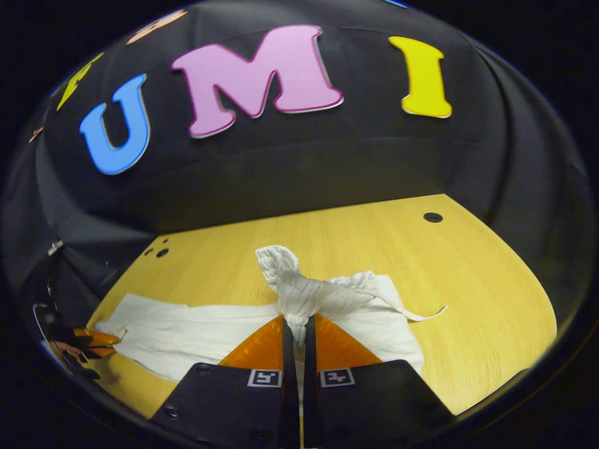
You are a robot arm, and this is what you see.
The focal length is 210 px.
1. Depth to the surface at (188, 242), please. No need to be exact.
It's about 23in away.
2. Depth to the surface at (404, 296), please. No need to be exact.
It's about 11in away.
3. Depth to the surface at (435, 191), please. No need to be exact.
It's about 21in away.
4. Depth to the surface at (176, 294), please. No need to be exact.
It's about 15in away.
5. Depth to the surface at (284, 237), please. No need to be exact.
It's about 20in away.
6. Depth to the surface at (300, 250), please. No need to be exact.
It's about 18in away.
